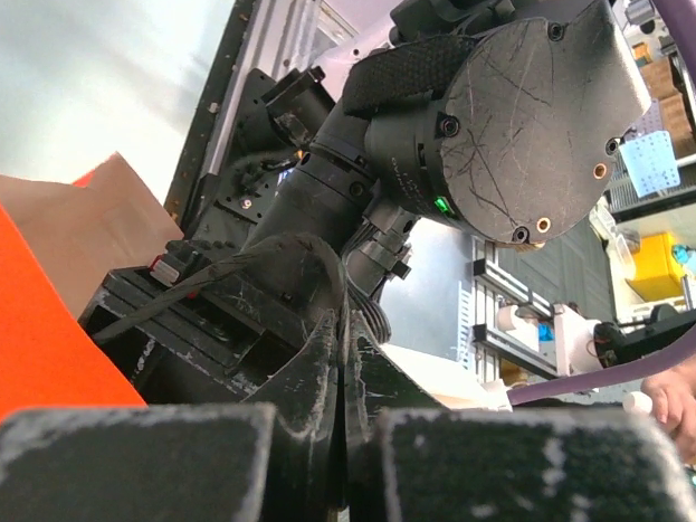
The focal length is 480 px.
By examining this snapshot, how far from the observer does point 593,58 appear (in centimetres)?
12.1

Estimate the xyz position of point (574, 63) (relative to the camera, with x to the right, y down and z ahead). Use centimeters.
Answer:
(5.7, -5.0, 12.0)

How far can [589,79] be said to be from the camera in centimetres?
12.1

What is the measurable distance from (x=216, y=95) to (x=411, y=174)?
1.576 feet

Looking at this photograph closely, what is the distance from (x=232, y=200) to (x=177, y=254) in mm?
363

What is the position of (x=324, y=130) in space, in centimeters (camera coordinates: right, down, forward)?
(-0.9, -5.2, 19.1)

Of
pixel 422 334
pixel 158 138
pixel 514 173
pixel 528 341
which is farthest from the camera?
pixel 528 341

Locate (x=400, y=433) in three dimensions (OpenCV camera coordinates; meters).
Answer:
(0.004, 0.012, 0.033)

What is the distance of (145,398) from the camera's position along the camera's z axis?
16.6cm

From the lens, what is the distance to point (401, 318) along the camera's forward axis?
2.267 feet

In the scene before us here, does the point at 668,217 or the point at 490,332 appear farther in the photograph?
the point at 668,217

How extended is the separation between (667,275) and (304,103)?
15.272 feet

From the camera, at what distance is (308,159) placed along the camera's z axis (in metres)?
0.191

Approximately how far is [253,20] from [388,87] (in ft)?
1.840

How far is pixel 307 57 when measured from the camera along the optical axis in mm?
679

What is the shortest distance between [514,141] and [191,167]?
17.70 inches

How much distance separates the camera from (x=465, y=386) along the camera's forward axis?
0.202 metres

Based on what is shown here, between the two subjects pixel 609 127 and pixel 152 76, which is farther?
pixel 152 76

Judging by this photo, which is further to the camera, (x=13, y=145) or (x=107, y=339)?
(x=13, y=145)

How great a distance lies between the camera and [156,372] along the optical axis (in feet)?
0.526

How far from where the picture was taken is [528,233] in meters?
0.130

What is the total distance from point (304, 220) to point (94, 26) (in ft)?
1.405

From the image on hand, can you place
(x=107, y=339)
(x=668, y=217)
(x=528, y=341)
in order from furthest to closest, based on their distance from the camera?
(x=668, y=217) → (x=528, y=341) → (x=107, y=339)
